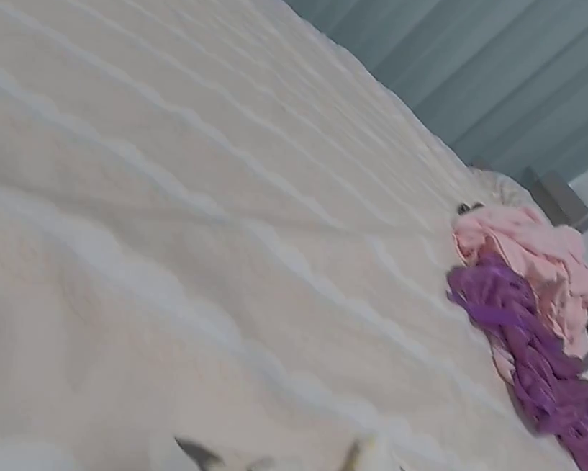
point (x=411, y=65)-point (x=68, y=246) closer to camera: point (x=68, y=246)
point (x=488, y=415)-point (x=247, y=272) closer to camera: point (x=247, y=272)
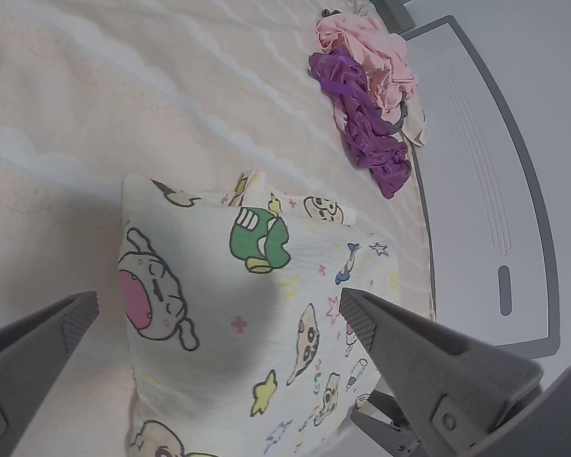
point (x=249, y=200)-point (x=451, y=132) closer to camera: point (x=249, y=200)
point (x=304, y=192)-point (x=232, y=272) closer to camera: point (x=232, y=272)
